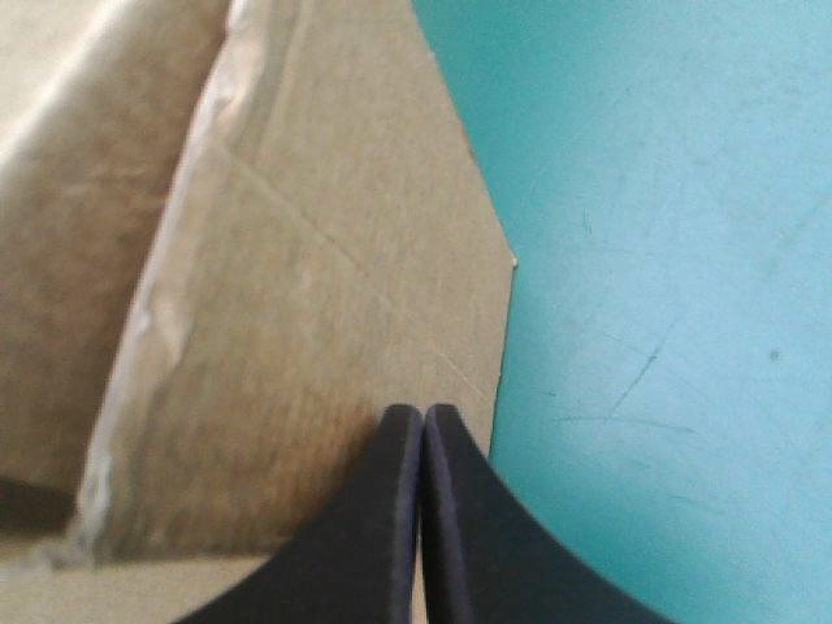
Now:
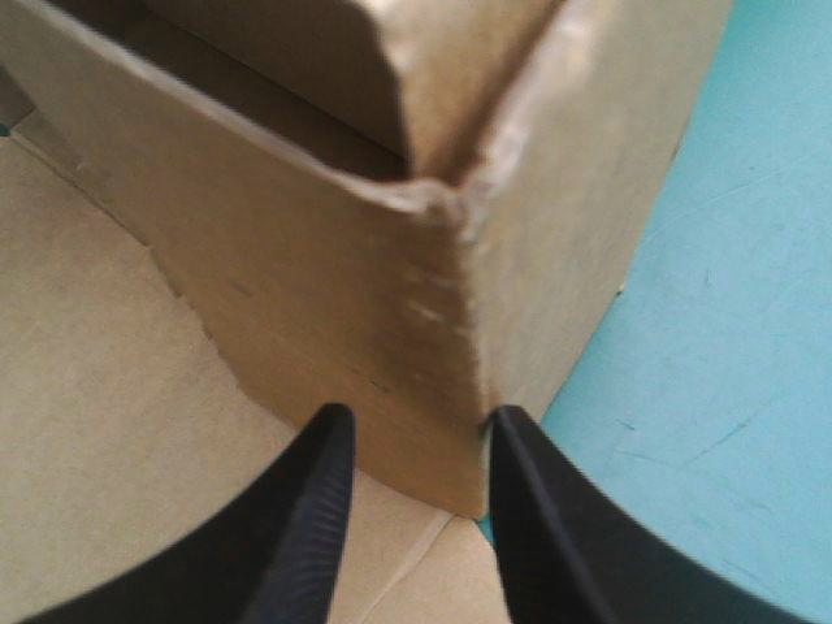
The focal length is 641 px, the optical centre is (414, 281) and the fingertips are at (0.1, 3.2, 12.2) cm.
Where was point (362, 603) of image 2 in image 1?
out of view
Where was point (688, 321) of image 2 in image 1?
[578, 272]
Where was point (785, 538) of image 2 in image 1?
[719, 456]
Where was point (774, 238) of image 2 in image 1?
[638, 158]
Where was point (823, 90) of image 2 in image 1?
out of view
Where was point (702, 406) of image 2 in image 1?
[611, 351]
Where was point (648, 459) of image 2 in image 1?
[574, 419]
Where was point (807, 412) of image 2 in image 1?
[710, 324]
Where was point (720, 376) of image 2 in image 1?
[620, 316]
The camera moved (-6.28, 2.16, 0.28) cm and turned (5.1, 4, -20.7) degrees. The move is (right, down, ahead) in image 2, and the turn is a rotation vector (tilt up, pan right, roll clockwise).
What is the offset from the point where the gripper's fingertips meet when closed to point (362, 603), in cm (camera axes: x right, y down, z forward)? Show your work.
Same point in image 1: out of view, so can't triangulate
Estimated depth: about 20.9 cm
Right of the camera = (x - centre x) * depth / focal length = (362 - 414) * 20.9 / 641 = -1.7 cm
Down from the camera = (y - centre y) * depth / focal length = (603 - 281) * 20.9 / 641 = 10.5 cm
Offset = (right, down, depth) - fingertips = (-1.7, 10.5, 20.9) - (0.1, 3.2, 12.2) = (-1.8, 7.3, 8.7) cm
Between the fingers? no
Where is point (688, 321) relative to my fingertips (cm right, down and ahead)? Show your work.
Same point in image 1: (578, 272)
Lens distortion: small
With the camera's turn undone = (578, 272) rotated by (-5.1, -4, 20.7) degrees = (515, 378)
Shift in x = 515 - 688 = -173 px
Pixels from centre = 515 - 414 = 101 px
Depth = (focal length * move right - pixels from centre * move ahead) / shift = (641 * (-6.28) - 101 * 0.28) / (-173) = (-4025.48 - 28.28) / (-173) = -4053.76 / (-173) = 23.4 cm
Right of the camera = (x - centre x) * depth / focal length = (688 - 414) * 23.4 / 641 = 10.0 cm
Down from the camera = (y - centre y) * depth / focal length = (321 - 281) * 23.4 / 641 = 1.5 cm
Offset = (right, down, depth) - fingertips = (10.0, 1.5, 23.4) - (0.1, 3.2, 12.2) = (9.9, -1.7, 11.2) cm
Between the fingers? no
